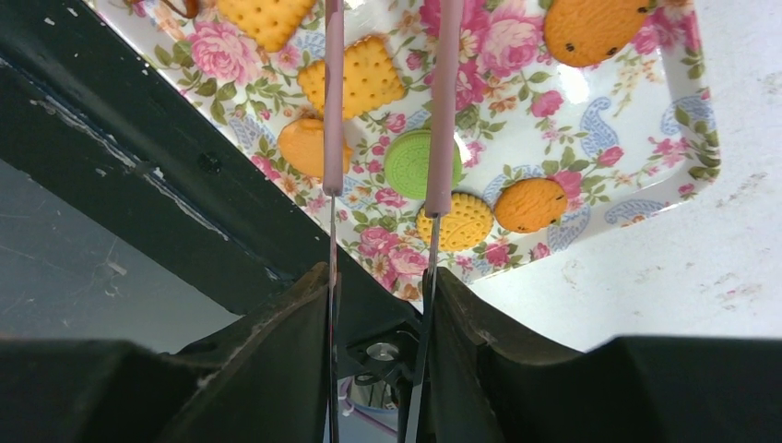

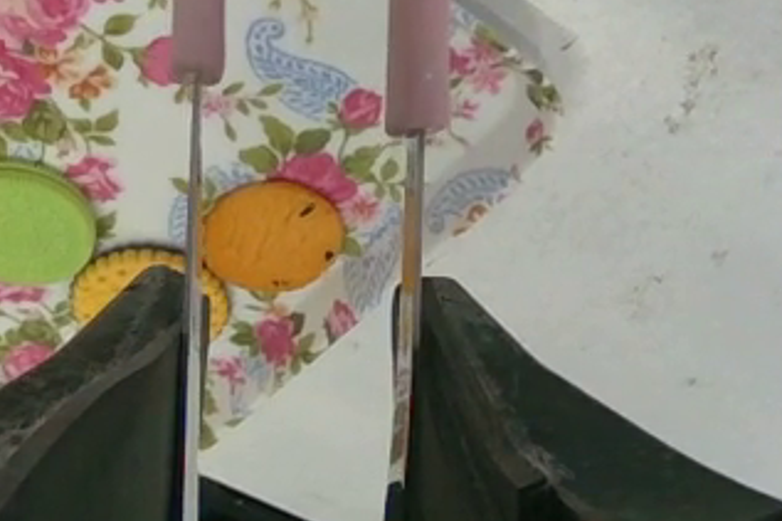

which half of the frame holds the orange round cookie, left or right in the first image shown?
Right.
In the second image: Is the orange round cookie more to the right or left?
Left.
